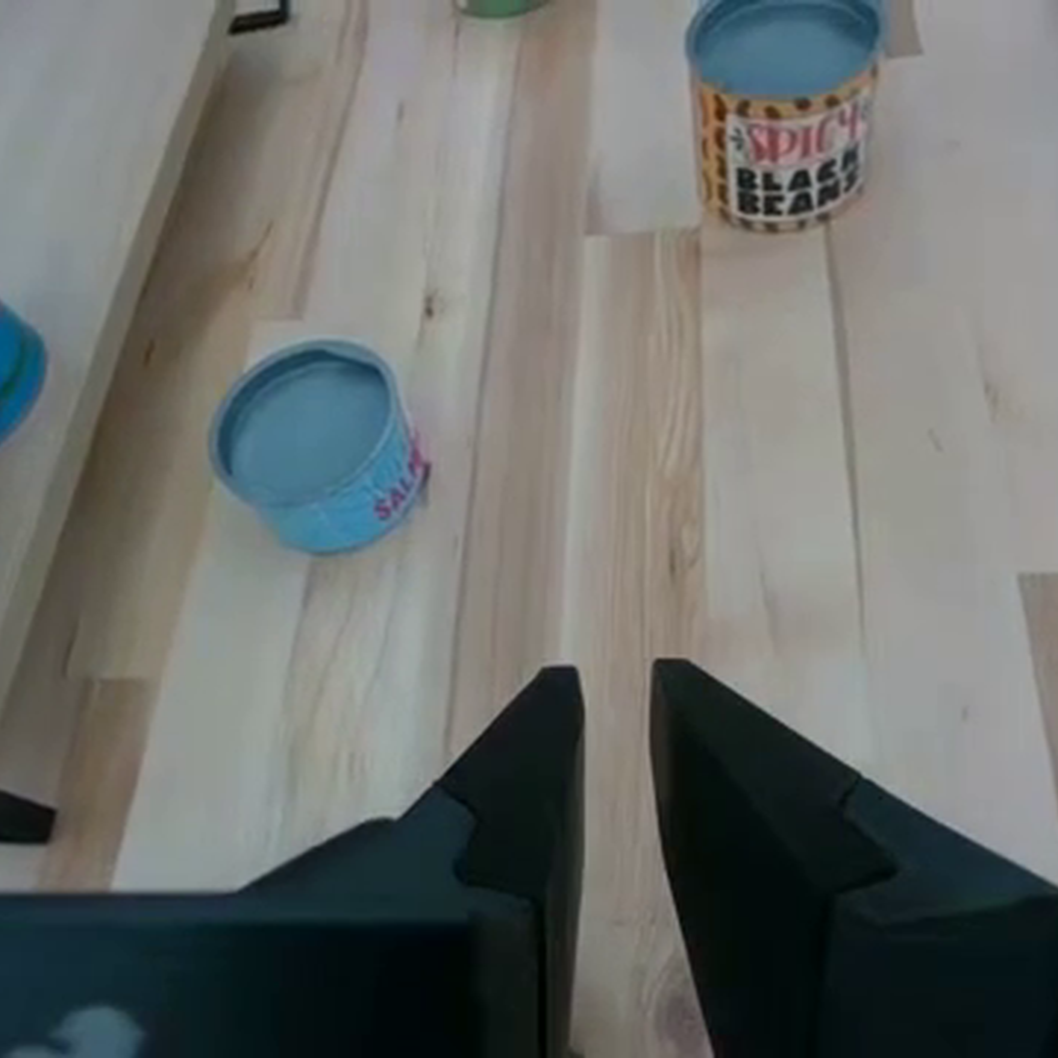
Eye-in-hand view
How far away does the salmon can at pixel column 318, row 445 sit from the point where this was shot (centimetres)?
Close to 31 cm.
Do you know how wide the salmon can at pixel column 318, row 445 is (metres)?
It's about 0.06 m across.
